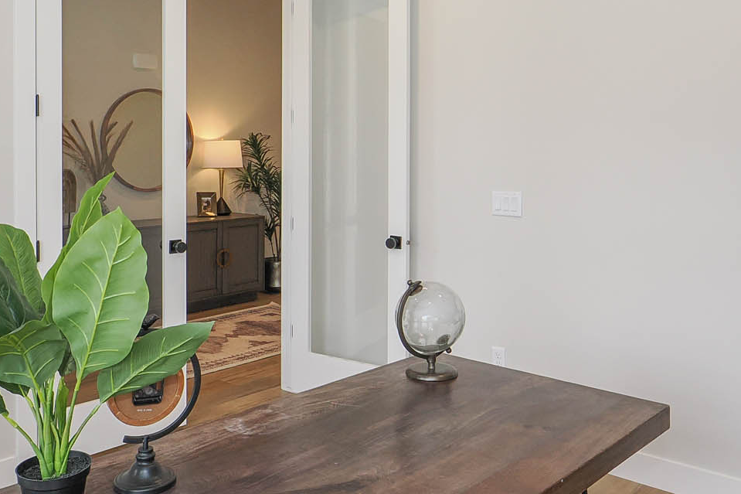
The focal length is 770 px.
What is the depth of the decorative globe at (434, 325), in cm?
208.8
